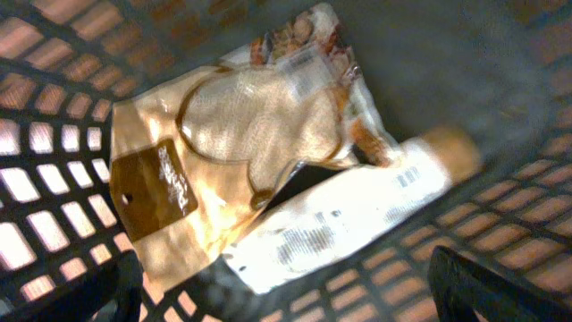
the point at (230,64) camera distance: 0.25m
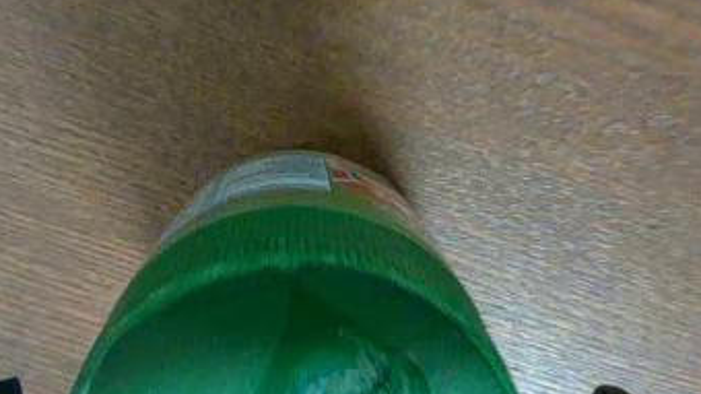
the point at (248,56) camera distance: 0.16m
